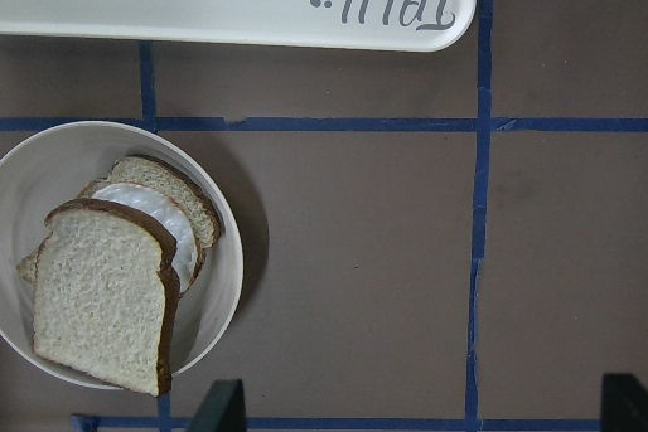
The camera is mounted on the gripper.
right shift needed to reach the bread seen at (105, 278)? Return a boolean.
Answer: False
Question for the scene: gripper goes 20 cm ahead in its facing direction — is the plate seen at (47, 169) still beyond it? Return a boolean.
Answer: True
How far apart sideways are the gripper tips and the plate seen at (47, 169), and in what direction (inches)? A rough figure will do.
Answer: Left: 10 in
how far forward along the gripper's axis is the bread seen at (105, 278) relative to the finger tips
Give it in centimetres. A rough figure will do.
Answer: ~24 cm
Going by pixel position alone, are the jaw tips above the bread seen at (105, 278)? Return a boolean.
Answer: False
